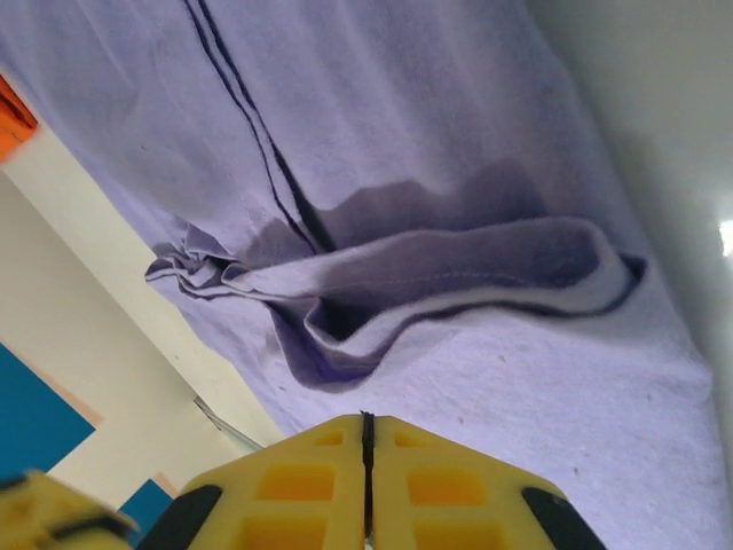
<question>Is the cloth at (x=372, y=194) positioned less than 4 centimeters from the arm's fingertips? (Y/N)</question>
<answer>N</answer>
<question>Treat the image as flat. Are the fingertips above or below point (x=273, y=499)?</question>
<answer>above</answer>
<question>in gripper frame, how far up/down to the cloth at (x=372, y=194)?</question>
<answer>up 3.8 centimeters</answer>
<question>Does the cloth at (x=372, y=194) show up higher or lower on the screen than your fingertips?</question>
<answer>higher</answer>
